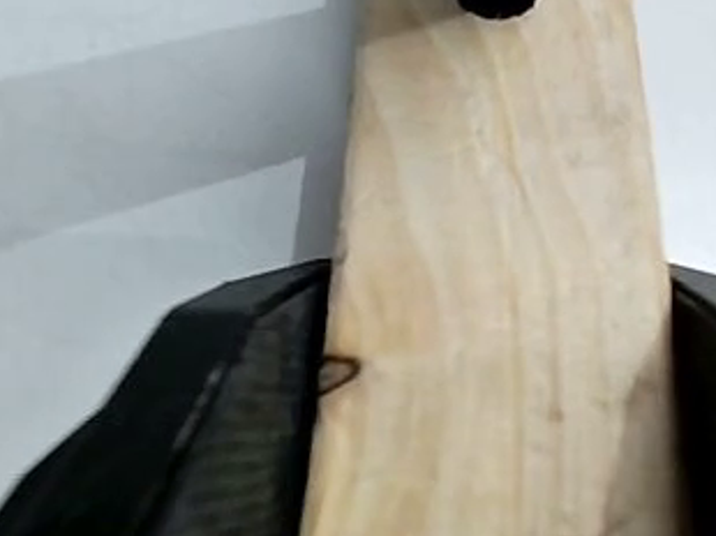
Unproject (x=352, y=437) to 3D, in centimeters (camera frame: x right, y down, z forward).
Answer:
(0.0, 1.7, 7.4)

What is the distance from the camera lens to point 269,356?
0.073m

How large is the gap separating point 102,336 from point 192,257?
1.4 cm

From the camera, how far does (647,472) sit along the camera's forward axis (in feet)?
0.223

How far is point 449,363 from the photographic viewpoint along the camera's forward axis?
75 mm

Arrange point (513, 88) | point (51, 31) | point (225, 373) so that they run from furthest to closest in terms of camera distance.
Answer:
point (51, 31) > point (513, 88) > point (225, 373)

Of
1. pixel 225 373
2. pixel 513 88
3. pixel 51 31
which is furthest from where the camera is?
pixel 51 31

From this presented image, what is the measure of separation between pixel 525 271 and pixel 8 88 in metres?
0.077

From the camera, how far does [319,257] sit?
0.302ft

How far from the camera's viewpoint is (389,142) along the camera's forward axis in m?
0.087

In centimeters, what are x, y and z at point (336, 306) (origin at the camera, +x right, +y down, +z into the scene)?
(-0.2, 0.4, 8.1)

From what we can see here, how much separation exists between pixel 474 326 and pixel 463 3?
4.5cm

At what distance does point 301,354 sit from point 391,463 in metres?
0.016

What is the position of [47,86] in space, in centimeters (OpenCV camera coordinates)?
(-4.3, -2.6, 10.7)

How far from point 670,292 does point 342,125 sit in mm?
50

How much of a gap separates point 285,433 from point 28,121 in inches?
2.37

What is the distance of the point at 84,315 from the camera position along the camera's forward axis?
92 millimetres

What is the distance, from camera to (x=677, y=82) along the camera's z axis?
10.1cm

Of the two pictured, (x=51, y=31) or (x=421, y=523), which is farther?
(x=51, y=31)

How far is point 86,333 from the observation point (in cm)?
9.1

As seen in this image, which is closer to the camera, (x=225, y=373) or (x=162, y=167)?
(x=225, y=373)

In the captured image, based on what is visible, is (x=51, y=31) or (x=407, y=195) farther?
(x=51, y=31)

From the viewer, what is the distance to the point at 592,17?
3.53 inches
